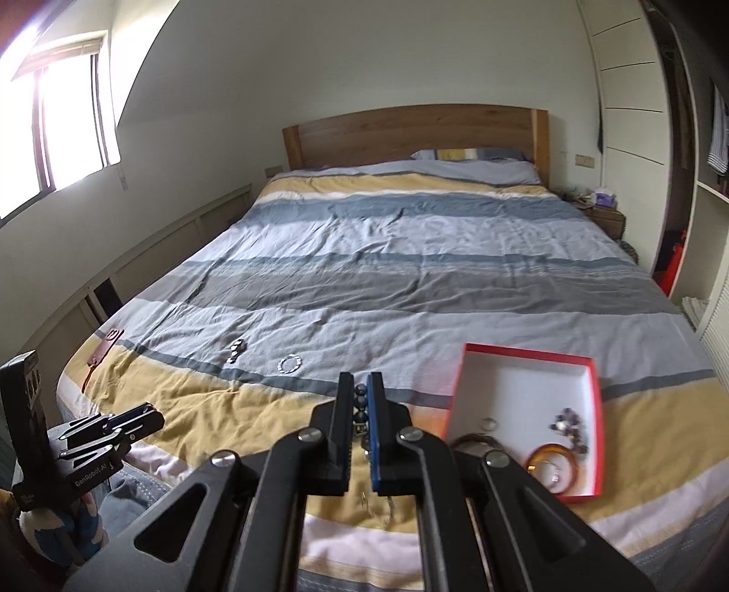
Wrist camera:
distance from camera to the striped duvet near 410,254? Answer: 72.6 centimeters
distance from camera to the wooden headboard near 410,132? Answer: 155.3 centimeters
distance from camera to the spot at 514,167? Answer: 128.0 centimeters
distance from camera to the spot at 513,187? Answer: 121.9 centimeters
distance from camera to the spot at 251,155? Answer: 194.2 centimeters
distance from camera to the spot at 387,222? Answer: 96.0 centimeters
